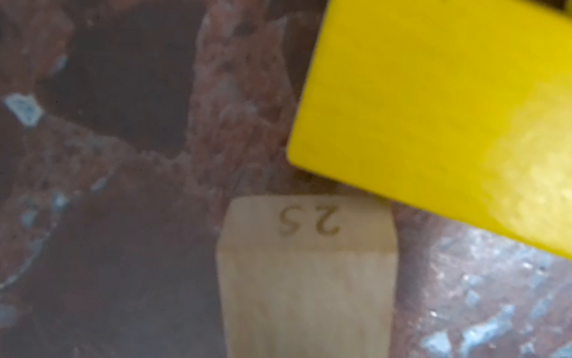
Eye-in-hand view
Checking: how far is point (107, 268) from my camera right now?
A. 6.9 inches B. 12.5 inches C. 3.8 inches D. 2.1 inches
C.
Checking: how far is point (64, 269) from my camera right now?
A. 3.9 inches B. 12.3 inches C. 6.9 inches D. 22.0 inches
A.
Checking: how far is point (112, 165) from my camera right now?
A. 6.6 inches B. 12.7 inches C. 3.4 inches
C.
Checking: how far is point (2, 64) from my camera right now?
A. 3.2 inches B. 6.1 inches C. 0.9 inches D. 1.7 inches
A.
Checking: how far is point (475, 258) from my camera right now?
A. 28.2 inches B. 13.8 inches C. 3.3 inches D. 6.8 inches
C.
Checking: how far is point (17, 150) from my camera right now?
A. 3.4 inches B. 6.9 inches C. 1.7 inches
A.
